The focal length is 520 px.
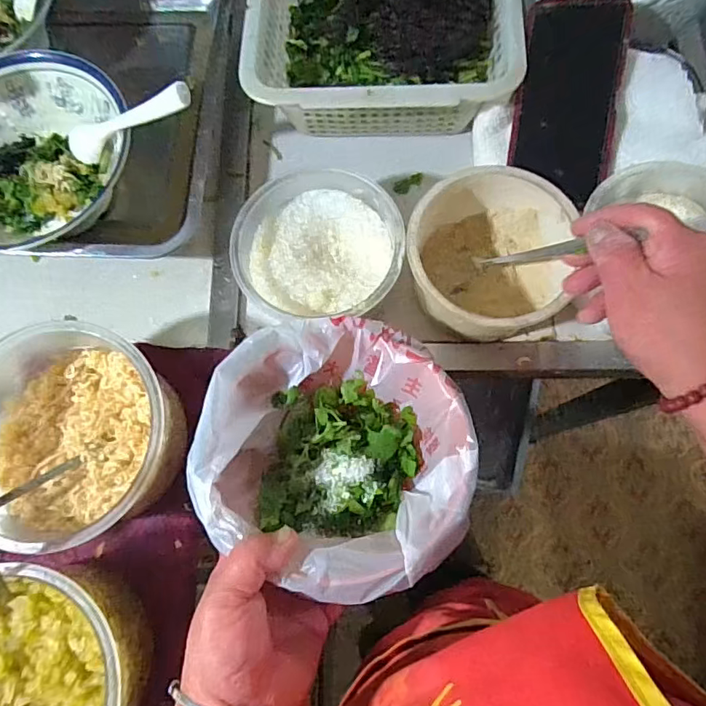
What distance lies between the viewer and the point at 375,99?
1.419ft

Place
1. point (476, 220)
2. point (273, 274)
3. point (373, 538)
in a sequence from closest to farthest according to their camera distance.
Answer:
point (373, 538) → point (273, 274) → point (476, 220)

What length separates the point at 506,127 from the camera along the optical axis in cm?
45.1

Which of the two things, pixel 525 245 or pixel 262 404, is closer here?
pixel 262 404

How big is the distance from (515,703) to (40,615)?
1.042ft

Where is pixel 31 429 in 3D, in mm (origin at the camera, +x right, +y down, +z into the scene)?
(-260, 62, 419)

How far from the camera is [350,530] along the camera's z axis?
0.360m

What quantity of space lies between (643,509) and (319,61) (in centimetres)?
122.4

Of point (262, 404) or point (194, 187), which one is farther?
point (194, 187)

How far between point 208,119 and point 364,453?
35.1cm

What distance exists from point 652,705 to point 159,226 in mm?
515

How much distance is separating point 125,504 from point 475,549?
1.060 meters

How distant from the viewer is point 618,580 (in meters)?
1.215

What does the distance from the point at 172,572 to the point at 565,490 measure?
109.0 centimetres

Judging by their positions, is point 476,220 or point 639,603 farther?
point 639,603

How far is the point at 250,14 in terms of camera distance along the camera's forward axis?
452 millimetres

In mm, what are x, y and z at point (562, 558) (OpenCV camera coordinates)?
(503, 492, 1241)

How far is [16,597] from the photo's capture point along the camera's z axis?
1.160ft

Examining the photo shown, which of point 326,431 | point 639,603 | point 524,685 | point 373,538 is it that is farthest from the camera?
point 639,603

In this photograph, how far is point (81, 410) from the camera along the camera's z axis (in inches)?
16.54

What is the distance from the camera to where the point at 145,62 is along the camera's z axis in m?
0.571

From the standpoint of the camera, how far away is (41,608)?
0.357 metres

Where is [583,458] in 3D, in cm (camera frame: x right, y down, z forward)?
(57.1, 26.2, 128.4)
